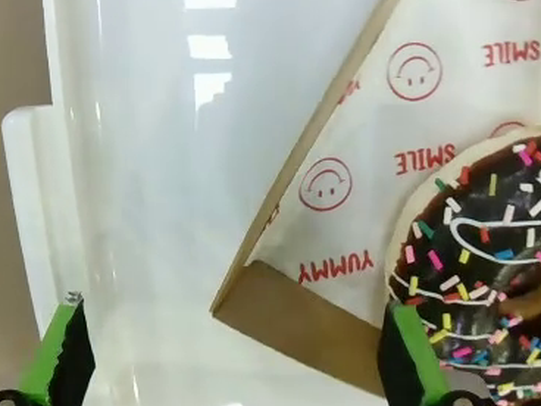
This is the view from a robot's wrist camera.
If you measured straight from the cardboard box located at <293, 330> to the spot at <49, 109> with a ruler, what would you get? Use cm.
10.0 cm
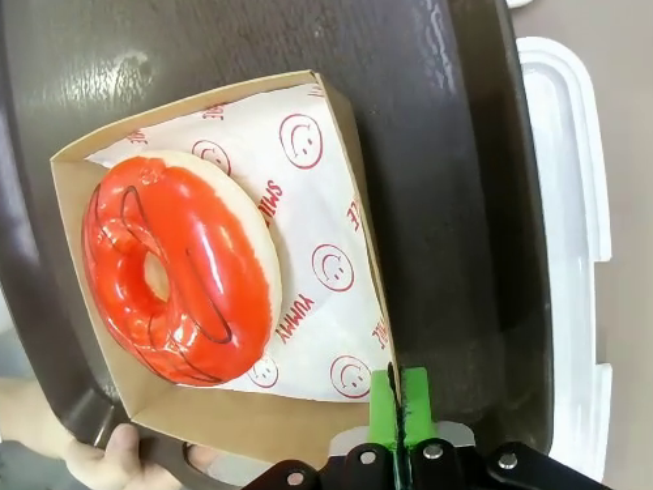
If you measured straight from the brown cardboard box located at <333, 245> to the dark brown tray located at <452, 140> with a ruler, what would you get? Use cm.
5.6 cm
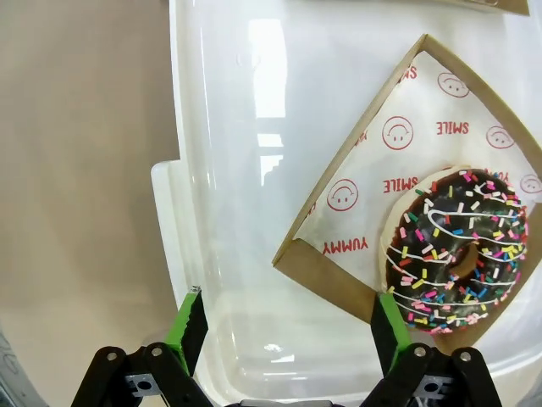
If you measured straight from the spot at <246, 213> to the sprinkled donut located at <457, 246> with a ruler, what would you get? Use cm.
11.2 cm
